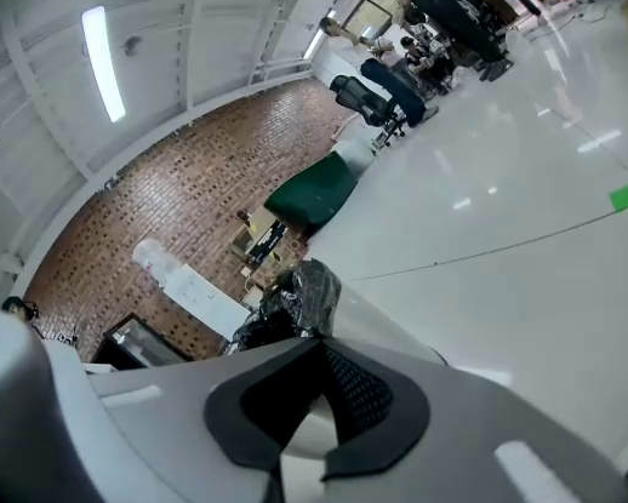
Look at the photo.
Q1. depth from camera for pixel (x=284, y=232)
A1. 191 cm, roughly.

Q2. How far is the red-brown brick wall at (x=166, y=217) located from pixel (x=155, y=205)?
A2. Estimated: 22 cm.

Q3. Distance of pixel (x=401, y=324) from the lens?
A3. The depth is 41 cm.

